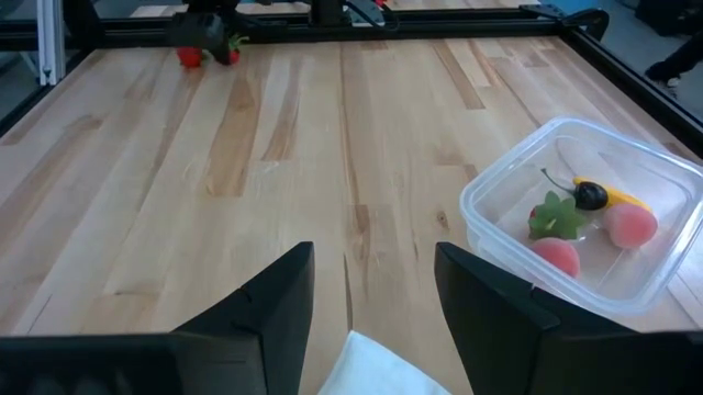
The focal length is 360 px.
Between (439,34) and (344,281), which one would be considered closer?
(344,281)

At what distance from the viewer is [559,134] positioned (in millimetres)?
308

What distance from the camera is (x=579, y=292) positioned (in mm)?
195

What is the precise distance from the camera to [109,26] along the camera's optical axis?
55.0 cm

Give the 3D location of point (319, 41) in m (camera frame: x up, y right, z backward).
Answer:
(0.237, -0.047, -0.551)

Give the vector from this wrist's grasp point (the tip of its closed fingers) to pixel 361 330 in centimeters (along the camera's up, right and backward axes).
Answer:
(-7.1, -0.2, -12.4)

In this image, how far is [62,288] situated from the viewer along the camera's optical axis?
255 mm

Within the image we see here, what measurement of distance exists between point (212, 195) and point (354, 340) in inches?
7.65

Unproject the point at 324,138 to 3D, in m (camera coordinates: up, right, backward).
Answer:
(0.059, -0.026, -0.378)

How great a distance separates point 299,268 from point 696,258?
33.5cm

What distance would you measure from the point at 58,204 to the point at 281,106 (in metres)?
0.24

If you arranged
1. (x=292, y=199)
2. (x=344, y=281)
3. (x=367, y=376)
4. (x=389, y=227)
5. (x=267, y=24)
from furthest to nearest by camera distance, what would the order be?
(x=267, y=24), (x=292, y=199), (x=389, y=227), (x=344, y=281), (x=367, y=376)

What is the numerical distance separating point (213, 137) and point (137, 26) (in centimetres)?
33.3

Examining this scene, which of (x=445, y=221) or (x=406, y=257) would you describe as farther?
(x=445, y=221)

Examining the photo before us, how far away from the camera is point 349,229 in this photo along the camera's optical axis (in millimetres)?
292

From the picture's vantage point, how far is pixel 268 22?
1.806 ft

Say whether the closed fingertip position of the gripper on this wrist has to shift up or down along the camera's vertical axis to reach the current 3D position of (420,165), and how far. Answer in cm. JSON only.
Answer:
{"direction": "up", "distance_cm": 4.7}

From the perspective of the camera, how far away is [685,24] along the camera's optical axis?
2579 millimetres

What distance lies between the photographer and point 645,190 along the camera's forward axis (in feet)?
0.99

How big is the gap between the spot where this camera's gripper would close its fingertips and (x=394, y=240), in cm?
17.8

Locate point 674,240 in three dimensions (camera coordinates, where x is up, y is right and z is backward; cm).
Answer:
(-2.9, 20.5, -22.3)

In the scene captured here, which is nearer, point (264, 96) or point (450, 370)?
point (450, 370)

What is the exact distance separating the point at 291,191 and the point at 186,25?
0.29m

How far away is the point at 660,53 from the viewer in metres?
2.46

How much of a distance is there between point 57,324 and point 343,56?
44.2cm

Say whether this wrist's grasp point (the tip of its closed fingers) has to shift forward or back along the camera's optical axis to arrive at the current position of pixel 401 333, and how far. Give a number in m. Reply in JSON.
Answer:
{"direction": "forward", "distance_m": 0.122}

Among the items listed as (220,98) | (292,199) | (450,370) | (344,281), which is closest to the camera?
(450,370)
